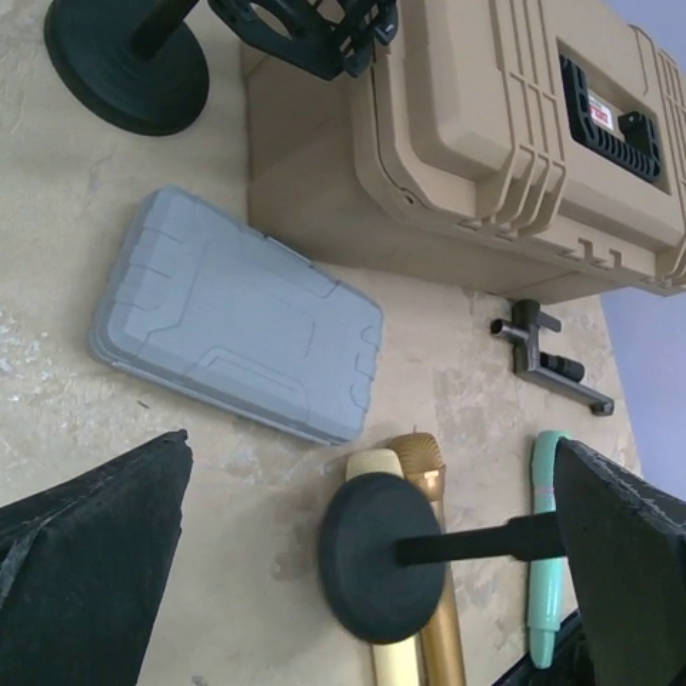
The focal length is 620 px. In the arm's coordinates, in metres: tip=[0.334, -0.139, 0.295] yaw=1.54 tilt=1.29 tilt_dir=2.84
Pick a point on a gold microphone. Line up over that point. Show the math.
Gold microphone: at (415, 446)
Where the gripper would land: (47, 513)
Error right in the picture ≈ 0.251 m
Error up in the picture ≈ 0.066 m
Picture right, in the arm's axes = (cos(yaw), sin(yaw)) = (cos(1.54), sin(1.54)) = (0.031, 1.000)
Picture up, in the arm's axes = (-sin(yaw), cos(yaw)) = (-1.000, 0.031)
Move = error right * picture right + error up * picture up = 0.251 * (0.031, 1.000) + 0.066 * (-1.000, 0.031) = (-0.058, 0.253) m
New position = tip + move = (0.334, -0.139) + (-0.058, 0.253) = (0.276, 0.114) m
Distance to move = sqrt((-0.058)^2 + 0.253^2) = 0.260 m
Already lined up (within 0.02 m)? 0.260 >= 0.02, so no
